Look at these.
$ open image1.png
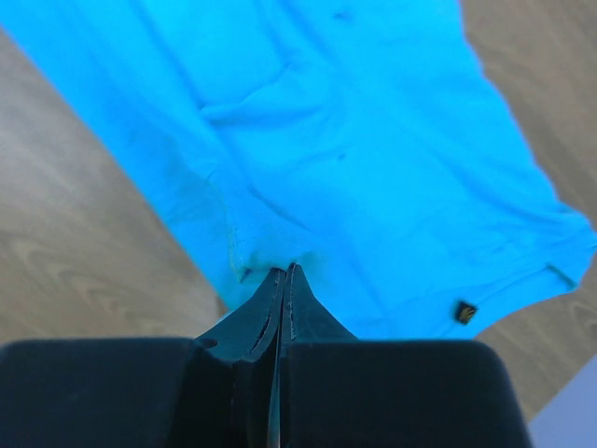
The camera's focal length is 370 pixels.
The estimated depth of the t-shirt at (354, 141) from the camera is 23.7 centimetres.
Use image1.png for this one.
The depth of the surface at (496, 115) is 24.5 centimetres.
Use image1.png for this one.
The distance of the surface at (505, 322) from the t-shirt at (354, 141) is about 19.6 centimetres.
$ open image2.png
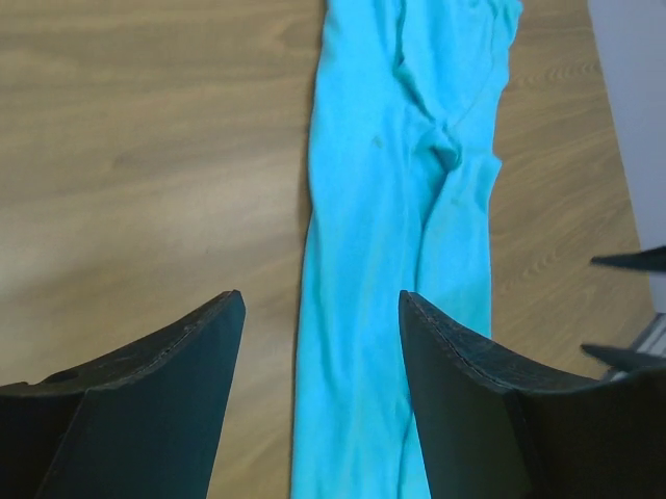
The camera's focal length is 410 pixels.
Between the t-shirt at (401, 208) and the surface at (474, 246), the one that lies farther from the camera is the surface at (474, 246).
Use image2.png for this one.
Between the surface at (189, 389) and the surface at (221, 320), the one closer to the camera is the surface at (189, 389).
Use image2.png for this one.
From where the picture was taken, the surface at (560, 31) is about 54.8 centimetres away.
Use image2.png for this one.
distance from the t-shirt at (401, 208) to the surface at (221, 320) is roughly 25.5 centimetres
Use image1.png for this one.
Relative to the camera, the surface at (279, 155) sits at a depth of 23.1 centimetres.
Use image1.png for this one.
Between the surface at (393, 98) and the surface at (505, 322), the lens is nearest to the surface at (393, 98).
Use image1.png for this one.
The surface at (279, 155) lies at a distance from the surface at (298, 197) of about 3.0 centimetres.
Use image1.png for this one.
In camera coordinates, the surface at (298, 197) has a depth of 24.0 centimetres.
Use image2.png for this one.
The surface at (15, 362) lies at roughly 21.0 centimetres from the camera.
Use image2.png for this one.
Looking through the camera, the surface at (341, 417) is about 31.1 centimetres away.
